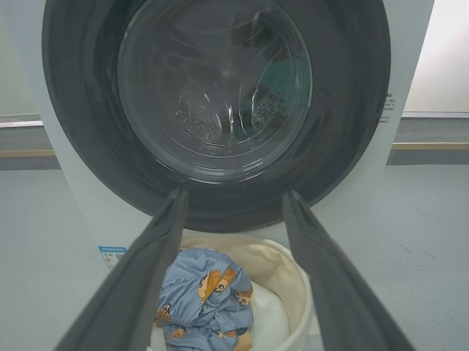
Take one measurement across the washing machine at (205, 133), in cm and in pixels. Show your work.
Real span ~ 58.3 cm
Edges: (47, 133), (394, 133)
Apparent span = 394 - 47 = 347 px
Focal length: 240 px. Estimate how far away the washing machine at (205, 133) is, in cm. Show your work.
Distance = focal length * real span / apparent span = 240 * 58.3 / 347 = 40.3 cm
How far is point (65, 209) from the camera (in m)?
0.916
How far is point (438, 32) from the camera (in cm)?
111.3
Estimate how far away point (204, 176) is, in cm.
45.2
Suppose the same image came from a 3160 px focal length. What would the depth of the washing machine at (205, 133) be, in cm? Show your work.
Distance = focal length * real span / apparent span = 3160 * 58.3 / 347 = 530.9 cm
